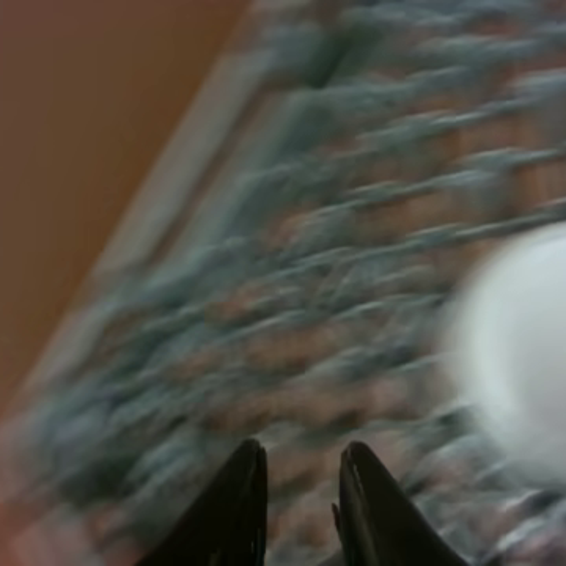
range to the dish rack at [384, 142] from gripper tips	28.1 cm
